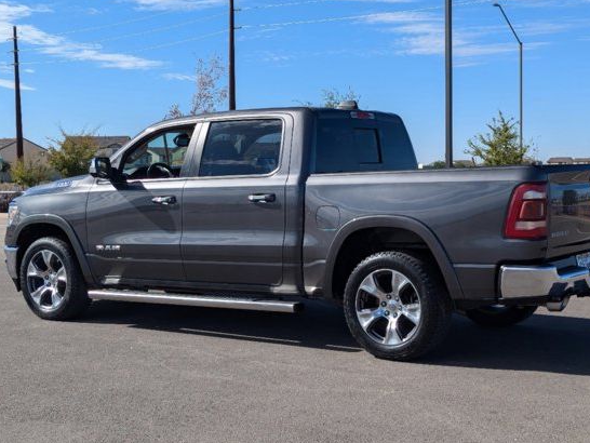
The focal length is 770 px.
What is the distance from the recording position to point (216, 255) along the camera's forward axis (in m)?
6.48

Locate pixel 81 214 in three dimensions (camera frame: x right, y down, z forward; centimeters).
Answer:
(-198, -7, 724)

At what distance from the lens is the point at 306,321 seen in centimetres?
745

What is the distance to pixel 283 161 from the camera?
6271mm

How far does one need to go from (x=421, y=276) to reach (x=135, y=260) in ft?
8.92

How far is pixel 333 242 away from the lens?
5896 millimetres

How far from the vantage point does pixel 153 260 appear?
685cm

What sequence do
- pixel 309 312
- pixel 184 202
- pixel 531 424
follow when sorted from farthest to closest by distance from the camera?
pixel 309 312
pixel 184 202
pixel 531 424

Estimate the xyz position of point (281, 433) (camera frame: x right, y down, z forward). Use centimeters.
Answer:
(-7, 115, 421)

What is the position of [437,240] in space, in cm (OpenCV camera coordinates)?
(101, 13, 548)

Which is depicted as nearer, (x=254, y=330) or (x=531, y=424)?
(x=531, y=424)

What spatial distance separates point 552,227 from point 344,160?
195 cm

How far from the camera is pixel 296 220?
6075mm

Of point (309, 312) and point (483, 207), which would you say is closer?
point (483, 207)

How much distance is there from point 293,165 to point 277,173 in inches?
6.1

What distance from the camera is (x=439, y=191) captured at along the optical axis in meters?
5.47

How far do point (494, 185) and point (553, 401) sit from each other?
4.79 feet

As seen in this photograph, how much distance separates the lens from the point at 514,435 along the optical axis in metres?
4.15

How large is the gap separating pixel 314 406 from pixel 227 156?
2687 millimetres

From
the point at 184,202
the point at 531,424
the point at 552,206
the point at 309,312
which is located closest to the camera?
the point at 531,424

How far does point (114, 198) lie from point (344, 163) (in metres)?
2.14

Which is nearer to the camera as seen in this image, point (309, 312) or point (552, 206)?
point (552, 206)

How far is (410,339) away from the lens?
5.64m
